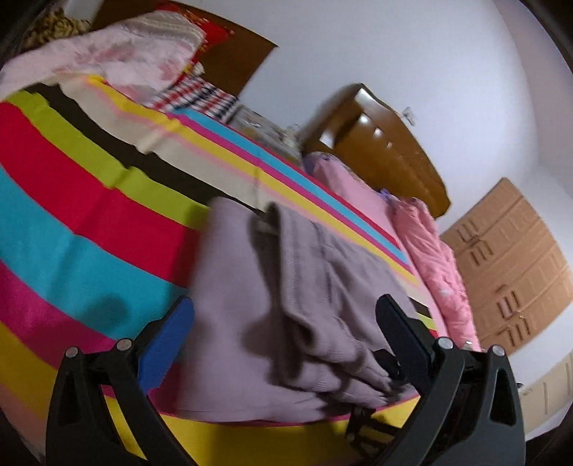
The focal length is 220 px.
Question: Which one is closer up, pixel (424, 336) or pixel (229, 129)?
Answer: pixel (424, 336)

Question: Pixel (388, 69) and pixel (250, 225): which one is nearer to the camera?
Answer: pixel (250, 225)

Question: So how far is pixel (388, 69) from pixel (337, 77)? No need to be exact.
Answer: roughly 41 centimetres

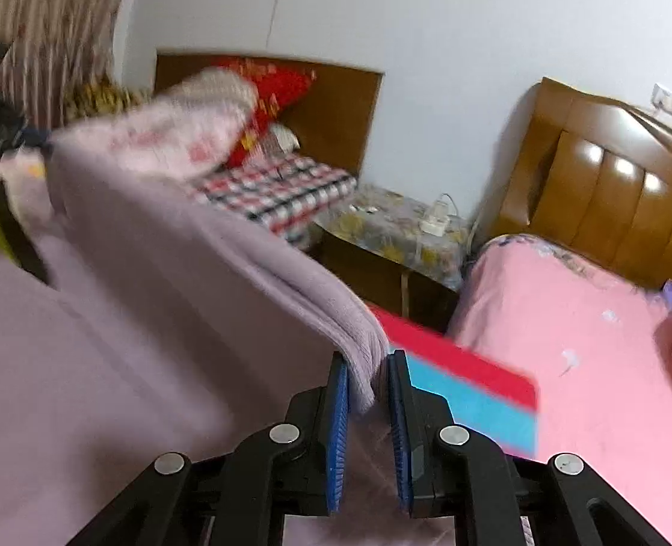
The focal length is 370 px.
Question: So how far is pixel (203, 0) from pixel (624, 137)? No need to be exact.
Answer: roughly 212 centimetres

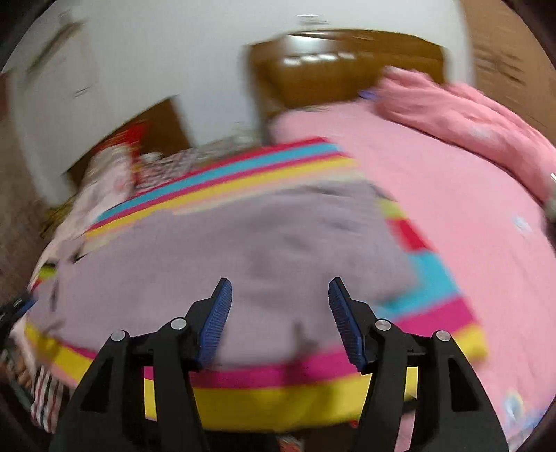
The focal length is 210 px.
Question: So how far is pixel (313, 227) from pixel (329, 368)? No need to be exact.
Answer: roughly 14 centimetres

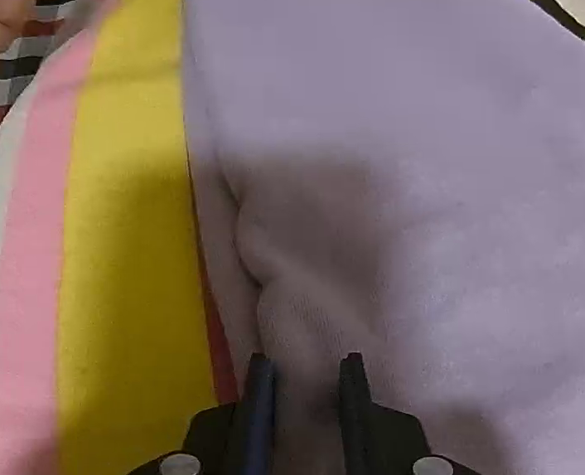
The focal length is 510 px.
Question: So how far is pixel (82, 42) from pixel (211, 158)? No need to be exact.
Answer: roughly 12 centimetres

